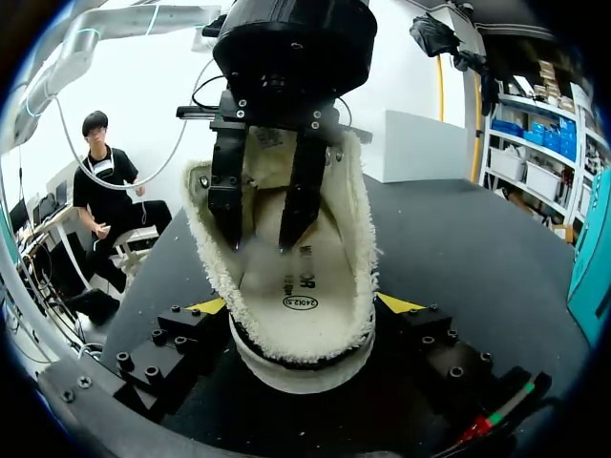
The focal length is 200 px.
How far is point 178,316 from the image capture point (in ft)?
0.23

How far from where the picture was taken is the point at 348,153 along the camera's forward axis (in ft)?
0.38

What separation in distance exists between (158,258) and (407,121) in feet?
1.45

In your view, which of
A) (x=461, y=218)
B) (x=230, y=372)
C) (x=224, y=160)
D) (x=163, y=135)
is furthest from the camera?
(x=163, y=135)

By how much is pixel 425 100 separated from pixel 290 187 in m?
1.63

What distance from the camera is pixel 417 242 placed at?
0.18 m

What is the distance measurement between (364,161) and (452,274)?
329 millimetres

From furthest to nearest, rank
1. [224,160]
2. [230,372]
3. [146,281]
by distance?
[146,281] > [224,160] > [230,372]

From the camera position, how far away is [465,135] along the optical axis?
0.35 meters

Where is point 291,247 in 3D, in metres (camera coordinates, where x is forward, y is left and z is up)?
(0.146, 0.011, -0.015)

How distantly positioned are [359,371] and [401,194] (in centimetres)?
28.8

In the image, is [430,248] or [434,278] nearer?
[434,278]

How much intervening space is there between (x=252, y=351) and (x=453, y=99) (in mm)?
2373

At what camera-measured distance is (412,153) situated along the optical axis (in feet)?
1.13

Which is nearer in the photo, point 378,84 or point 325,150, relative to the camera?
point 325,150

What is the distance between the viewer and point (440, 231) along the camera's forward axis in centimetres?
19.9

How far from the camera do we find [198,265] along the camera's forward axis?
165 mm

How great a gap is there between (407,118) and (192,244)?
40.1cm

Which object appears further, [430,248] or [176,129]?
[176,129]

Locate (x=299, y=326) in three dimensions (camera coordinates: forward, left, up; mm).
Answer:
(81, 3, -44)

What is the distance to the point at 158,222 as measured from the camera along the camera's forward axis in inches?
41.42

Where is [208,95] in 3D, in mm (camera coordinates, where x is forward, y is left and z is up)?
(1016, 655, 872)

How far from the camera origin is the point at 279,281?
0.12 metres
